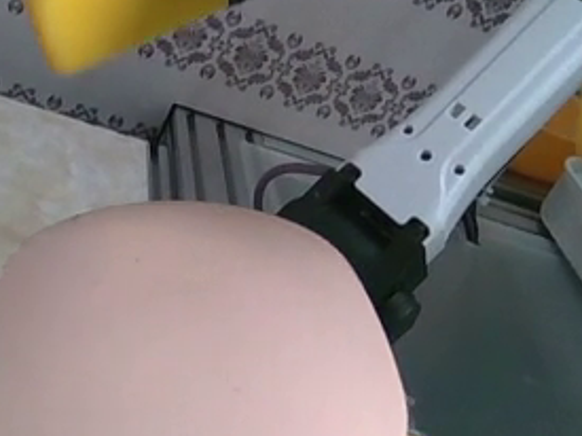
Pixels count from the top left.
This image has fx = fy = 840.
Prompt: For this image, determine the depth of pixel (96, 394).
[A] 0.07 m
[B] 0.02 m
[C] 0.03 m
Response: [A] 0.07 m

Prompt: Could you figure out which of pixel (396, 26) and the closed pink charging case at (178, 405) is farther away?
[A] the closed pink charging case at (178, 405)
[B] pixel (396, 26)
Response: [B] pixel (396, 26)

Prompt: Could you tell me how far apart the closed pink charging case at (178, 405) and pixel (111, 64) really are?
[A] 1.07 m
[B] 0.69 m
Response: [B] 0.69 m

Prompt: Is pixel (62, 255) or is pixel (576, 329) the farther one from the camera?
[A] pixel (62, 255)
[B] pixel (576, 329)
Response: [B] pixel (576, 329)

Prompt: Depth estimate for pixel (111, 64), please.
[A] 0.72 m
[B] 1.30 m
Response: [A] 0.72 m

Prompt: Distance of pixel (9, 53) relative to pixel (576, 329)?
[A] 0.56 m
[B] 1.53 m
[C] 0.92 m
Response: [A] 0.56 m

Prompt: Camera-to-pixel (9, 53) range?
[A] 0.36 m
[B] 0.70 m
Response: [B] 0.70 m

